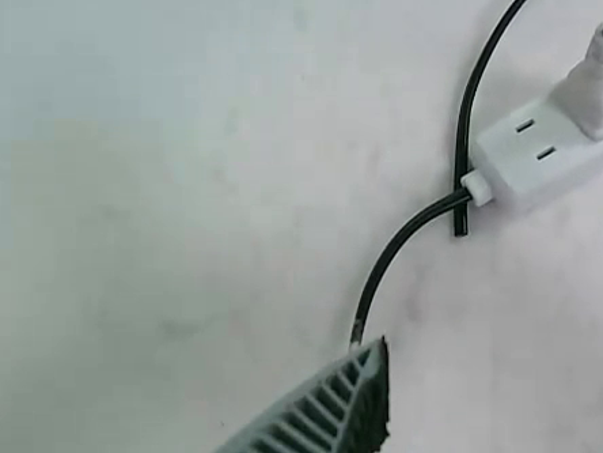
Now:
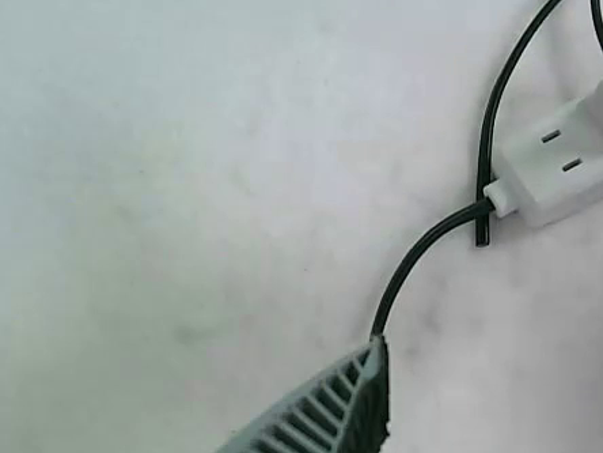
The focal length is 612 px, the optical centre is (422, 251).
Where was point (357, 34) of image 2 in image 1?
[333, 29]
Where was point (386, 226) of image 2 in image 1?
[366, 219]
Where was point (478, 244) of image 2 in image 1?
[457, 234]
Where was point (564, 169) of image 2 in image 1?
[538, 157]
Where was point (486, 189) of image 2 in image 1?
[464, 179]
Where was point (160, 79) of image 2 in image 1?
[139, 79]
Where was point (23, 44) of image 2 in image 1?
[1, 47]
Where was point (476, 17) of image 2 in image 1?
[450, 9]
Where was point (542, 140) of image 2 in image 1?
[516, 130]
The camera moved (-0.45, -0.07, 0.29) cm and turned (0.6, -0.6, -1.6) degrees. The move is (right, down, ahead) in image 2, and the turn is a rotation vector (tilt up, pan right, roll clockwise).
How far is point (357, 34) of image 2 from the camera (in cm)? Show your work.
Match in image 1: (333, 29)
Lens distortion: small
Without the rotation = (333, 29) rotated by (-0.6, 0.6, 1.6) degrees = (346, 34)
Parallax in x = 346 - 357 = -11 px
Pixels from centre = 346 - 422 = -76 px
Depth = (focal length * move right - pixels from centre * move ahead) / parallax = (612 * (-0.45) - (-76) * 0.29) / (-11) = (-275.4 - (-22.04)) / (-11) = -253.36 / (-11) = 23.0 cm
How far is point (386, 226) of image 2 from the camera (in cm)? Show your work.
Match in image 1: (366, 219)
Lens distortion: small
Without the rotation = (366, 219) rotated by (-0.6, 0.6, 1.6) degrees = (373, 224)
Parallax in x = 373 - 386 = -13 px
Pixels from centre = 373 - 422 = -49 px
Depth = (focal length * move right - pixels from centre * move ahead) / parallax = (612 * (-0.45) - (-49) * 0.29) / (-13) = (-275.4 - (-14.21)) / (-13) = -261.19 / (-13) = 20.1 cm
